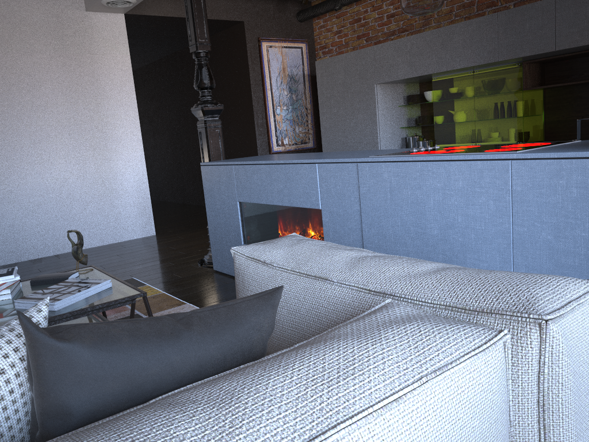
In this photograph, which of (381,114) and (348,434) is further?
(381,114)

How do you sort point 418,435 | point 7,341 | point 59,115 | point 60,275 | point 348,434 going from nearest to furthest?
point 348,434, point 418,435, point 7,341, point 60,275, point 59,115

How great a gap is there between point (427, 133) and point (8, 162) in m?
4.37

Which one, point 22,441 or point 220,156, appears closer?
point 22,441

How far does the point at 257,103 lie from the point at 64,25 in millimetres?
2361

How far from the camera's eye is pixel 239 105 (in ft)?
22.2

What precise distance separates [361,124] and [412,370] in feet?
16.7

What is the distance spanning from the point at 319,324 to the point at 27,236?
4721mm

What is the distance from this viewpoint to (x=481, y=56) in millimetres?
4337

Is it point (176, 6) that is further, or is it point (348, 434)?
point (176, 6)

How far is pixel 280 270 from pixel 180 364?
65 centimetres

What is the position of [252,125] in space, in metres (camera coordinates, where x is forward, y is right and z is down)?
(6.60, -0.55, -1.27)

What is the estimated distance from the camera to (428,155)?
2207 millimetres

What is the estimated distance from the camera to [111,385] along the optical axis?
0.72m

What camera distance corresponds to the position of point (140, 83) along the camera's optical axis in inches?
365

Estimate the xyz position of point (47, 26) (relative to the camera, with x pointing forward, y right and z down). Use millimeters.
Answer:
(5016, -2429, -1942)

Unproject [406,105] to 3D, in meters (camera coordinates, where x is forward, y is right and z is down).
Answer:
(5.48, 1.20, -1.28)

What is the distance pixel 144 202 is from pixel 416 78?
322cm

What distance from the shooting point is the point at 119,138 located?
5.52 meters

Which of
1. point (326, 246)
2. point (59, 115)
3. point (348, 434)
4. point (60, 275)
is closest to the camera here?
point (348, 434)

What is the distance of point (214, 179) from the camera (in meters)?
3.68

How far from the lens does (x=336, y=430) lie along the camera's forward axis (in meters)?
0.61

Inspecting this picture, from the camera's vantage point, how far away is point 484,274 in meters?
1.04
